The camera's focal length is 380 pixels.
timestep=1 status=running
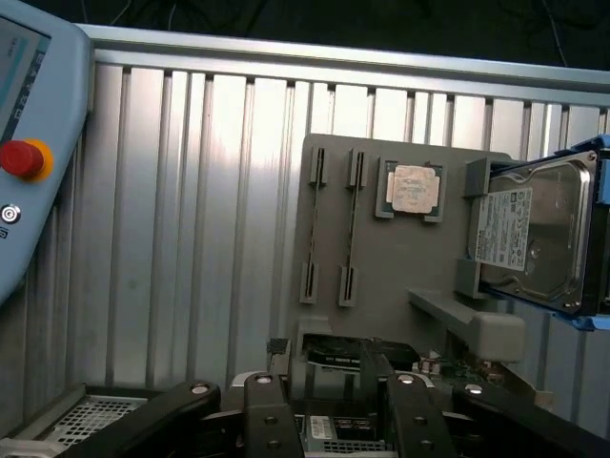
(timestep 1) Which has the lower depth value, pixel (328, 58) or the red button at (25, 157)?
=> the red button at (25, 157)
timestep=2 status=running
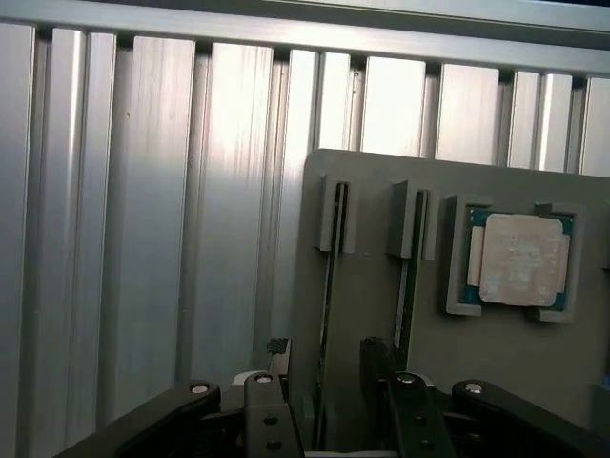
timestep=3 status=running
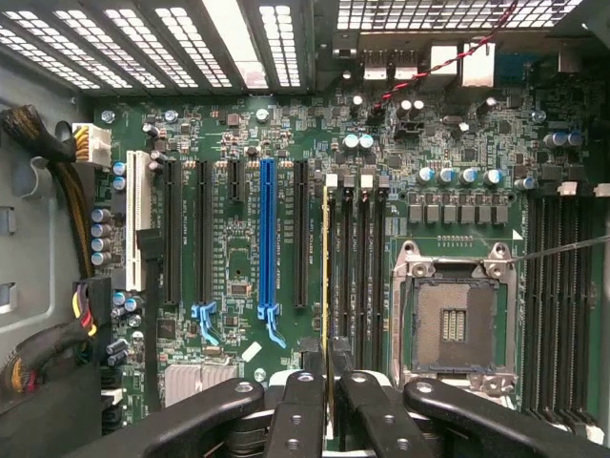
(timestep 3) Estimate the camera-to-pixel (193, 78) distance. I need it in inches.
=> 8 inches
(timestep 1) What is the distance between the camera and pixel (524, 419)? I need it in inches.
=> 3 inches
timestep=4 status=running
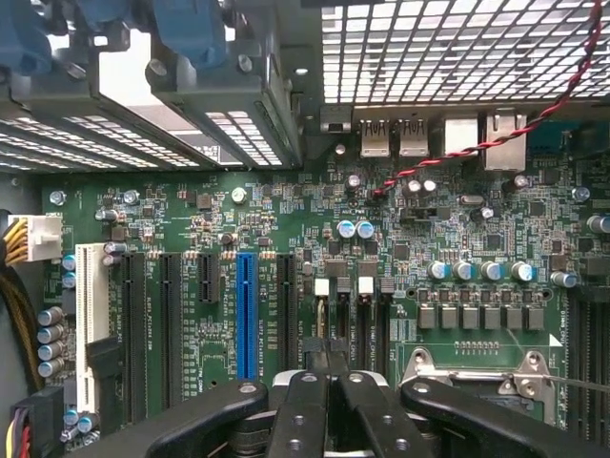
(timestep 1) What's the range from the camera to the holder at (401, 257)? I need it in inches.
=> 14 inches
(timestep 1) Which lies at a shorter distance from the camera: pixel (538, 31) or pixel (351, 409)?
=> pixel (351, 409)
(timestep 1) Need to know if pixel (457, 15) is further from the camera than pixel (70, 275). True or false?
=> true
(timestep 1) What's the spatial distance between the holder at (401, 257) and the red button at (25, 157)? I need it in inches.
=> 13 inches
